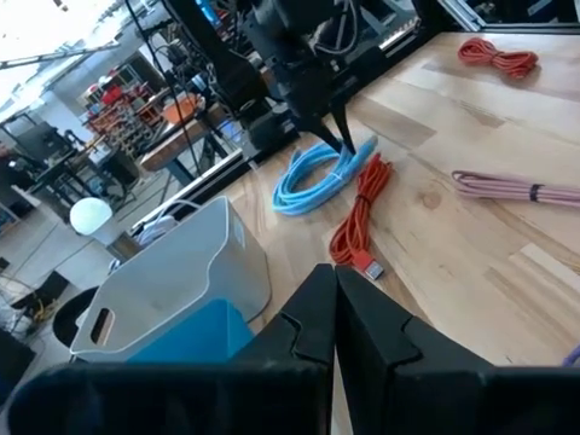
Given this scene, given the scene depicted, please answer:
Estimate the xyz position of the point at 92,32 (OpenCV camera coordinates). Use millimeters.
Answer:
(-2290, -2156, 4615)

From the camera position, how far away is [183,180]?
189.3cm

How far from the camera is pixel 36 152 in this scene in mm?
4896

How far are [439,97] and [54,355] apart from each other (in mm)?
3661

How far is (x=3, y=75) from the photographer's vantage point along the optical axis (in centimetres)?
455.0

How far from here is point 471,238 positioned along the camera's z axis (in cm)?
29.8

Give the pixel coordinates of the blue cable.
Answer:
(319, 179)

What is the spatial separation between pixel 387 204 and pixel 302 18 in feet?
0.659

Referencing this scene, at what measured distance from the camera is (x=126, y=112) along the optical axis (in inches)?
196.22

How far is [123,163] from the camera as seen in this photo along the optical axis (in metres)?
5.239

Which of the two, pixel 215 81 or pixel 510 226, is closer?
pixel 510 226

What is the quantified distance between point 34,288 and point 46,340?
0.955 m

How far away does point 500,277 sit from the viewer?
25.7 centimetres

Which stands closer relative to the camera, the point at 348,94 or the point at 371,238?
the point at 371,238

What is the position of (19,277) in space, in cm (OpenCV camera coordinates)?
(-309.5, 68.9, 456.2)

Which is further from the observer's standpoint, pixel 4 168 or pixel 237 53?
pixel 4 168

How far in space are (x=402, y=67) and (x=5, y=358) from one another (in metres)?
3.925

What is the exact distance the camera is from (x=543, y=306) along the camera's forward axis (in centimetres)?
22.5
